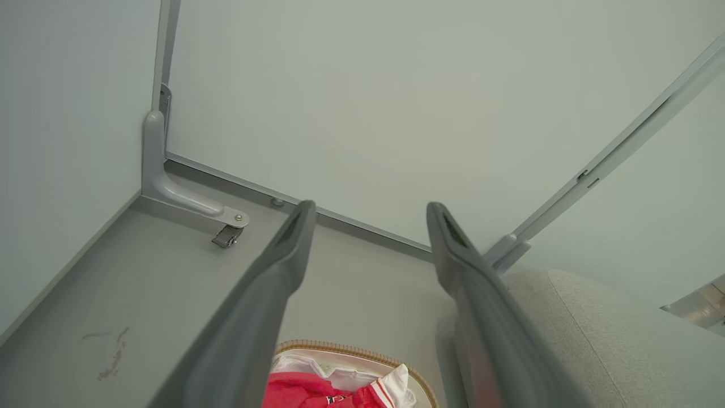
**How far into the scene is the clothing @ column 318, row 391, counting from the camera?
A) 393 mm
B) 125 mm
C) 221 mm
D) 697 mm**
A

**Where along the depth axis is the point at column 389, row 177, counting from the camera?
A) 688 mm
B) 376 mm
C) 205 mm
D) 1259 mm**
A

**What's the camera depth reading for the point at column 297, row 120?
A) 1980 mm
B) 3628 mm
C) 590 mm
D) 1081 mm**
C

**From the camera's point of view, which is nearer: the point at column 524, row 192 or the point at column 657, row 25?
A) the point at column 657, row 25
B) the point at column 524, row 192**
A

